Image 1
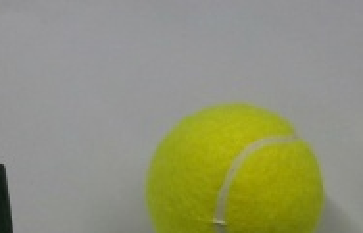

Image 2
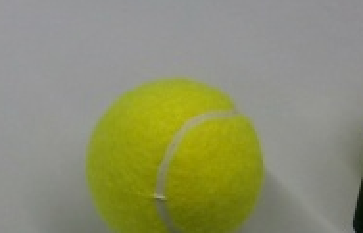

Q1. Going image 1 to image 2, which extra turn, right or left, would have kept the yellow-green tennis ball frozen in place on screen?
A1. left

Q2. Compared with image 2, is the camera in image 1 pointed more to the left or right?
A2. left

